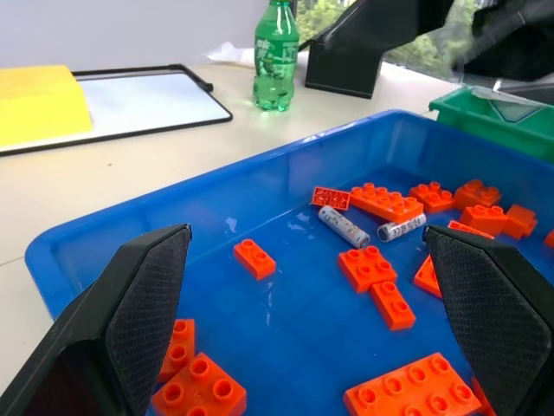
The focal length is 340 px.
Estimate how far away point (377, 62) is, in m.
0.54
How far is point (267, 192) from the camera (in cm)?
26.4
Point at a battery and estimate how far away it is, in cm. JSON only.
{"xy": [333, 218], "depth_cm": 27.0}
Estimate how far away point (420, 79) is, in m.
0.73
